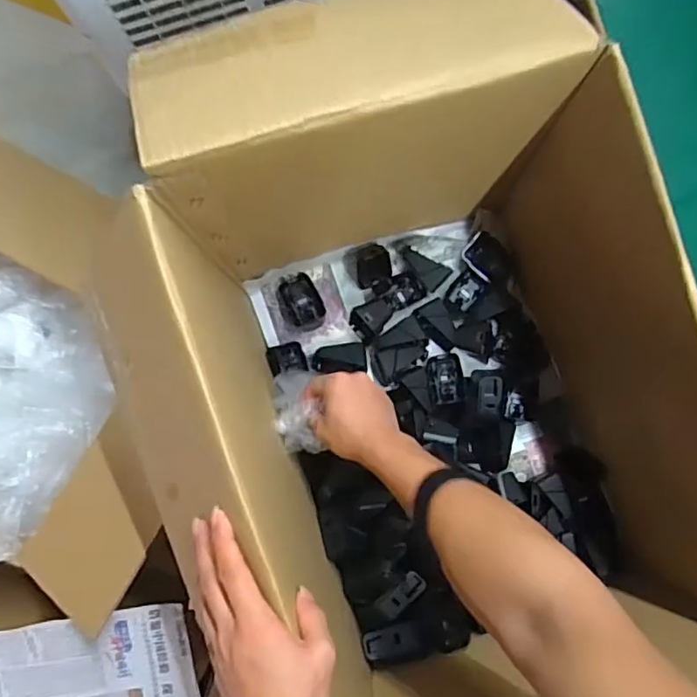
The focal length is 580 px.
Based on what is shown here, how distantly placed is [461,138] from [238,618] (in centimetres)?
43.9

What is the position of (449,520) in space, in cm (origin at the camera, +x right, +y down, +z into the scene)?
(7.5, 12.7, 40.9)

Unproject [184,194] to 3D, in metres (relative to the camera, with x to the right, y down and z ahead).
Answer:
(-0.118, -0.112, 0.458)

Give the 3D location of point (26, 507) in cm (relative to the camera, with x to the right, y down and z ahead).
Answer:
(-46.8, 23.9, 88.6)

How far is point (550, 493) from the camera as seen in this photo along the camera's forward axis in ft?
2.410

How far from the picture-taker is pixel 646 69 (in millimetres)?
771

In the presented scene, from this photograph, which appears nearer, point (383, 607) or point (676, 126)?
point (383, 607)

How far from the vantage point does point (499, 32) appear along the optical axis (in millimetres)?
461

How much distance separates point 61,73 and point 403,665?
4.198ft

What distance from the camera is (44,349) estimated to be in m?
0.936

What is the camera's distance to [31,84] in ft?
4.256

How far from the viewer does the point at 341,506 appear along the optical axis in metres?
0.681

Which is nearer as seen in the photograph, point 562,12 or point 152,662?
point 562,12

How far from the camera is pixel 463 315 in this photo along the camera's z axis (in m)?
0.771

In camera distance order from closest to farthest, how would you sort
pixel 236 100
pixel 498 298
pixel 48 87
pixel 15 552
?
pixel 236 100 → pixel 498 298 → pixel 15 552 → pixel 48 87

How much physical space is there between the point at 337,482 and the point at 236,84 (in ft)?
1.388

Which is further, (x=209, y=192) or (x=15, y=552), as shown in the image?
(x=15, y=552)

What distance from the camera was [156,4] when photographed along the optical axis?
74.5 cm

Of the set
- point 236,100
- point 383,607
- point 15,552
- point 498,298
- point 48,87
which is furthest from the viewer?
point 48,87

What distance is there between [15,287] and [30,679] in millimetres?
578

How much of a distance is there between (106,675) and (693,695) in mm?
833

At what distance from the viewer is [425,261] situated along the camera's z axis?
0.778m

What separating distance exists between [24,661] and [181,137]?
0.777 m
